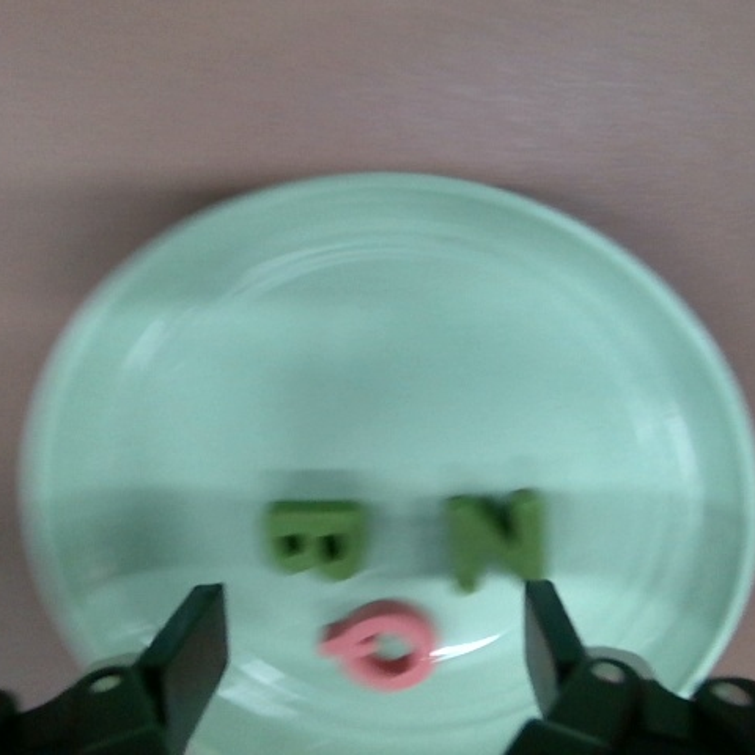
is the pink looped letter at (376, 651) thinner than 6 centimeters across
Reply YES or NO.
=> YES
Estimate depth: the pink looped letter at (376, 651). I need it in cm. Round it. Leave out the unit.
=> 20
